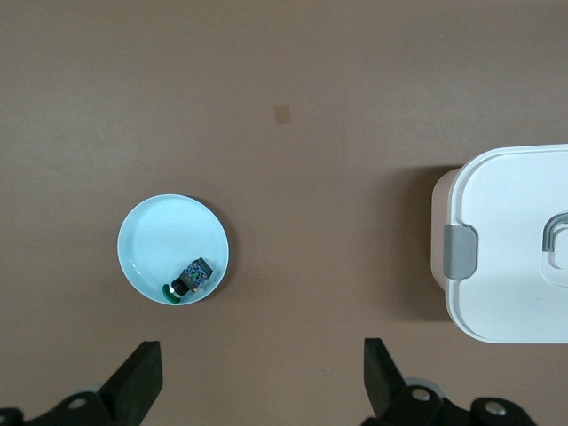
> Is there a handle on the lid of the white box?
Yes, a grey one.
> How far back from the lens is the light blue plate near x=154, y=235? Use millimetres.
575 millimetres.
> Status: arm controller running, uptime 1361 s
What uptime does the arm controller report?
The arm controller reports an uptime of 1361 s.
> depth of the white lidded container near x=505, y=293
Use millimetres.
405 millimetres.
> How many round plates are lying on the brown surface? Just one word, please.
One
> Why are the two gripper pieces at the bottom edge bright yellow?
They aren't yellow; they're black.
